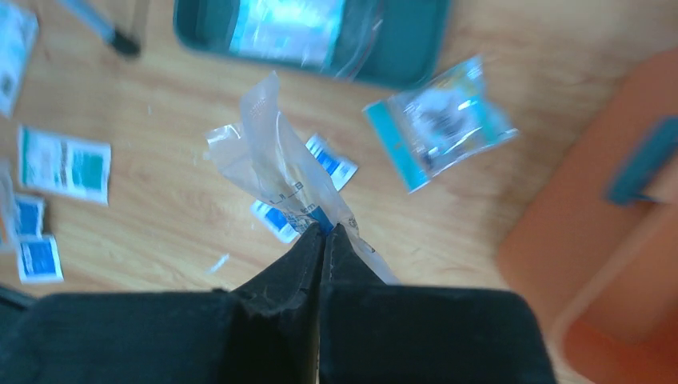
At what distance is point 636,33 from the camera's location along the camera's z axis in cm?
25.7

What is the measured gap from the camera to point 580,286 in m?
0.181

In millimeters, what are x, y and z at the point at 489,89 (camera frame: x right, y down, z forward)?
(125, -82, 277)

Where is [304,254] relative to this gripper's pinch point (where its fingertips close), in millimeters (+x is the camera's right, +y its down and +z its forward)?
(-4, 1, -45)

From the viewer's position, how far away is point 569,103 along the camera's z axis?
270 mm

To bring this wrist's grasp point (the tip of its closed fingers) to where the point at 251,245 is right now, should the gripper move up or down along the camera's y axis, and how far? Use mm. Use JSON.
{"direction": "down", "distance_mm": 35}

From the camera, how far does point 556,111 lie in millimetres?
273

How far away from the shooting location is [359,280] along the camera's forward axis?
0.083m

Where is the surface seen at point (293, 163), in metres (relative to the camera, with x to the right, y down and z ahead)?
(-0.018, -0.011, 0.144)

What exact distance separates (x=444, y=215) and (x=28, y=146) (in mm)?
416

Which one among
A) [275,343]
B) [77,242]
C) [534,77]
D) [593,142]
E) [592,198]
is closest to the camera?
[275,343]

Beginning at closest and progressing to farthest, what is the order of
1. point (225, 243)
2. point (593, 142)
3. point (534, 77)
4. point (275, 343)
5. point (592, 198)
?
point (275, 343)
point (592, 198)
point (593, 142)
point (534, 77)
point (225, 243)

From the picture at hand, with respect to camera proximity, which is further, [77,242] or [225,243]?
[77,242]

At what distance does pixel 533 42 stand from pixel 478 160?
10.0 cm

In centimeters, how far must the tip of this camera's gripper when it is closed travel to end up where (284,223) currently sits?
17.4

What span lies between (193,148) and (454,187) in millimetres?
241

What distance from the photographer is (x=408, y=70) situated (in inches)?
11.05

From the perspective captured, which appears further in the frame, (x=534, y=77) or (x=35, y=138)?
(x=35, y=138)

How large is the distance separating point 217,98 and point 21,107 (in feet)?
0.691

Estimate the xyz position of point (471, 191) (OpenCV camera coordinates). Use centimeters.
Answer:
(11.6, 0.1, 29.2)

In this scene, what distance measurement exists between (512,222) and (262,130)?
9.39 inches

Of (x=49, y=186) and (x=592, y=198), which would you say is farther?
(x=49, y=186)

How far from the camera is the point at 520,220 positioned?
0.936 ft

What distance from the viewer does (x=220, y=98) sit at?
0.311 meters

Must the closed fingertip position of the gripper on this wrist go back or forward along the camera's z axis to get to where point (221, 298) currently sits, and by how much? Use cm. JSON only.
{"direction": "back", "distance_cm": 11.3}

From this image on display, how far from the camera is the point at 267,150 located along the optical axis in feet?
0.472

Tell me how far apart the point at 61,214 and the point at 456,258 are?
15.62 inches
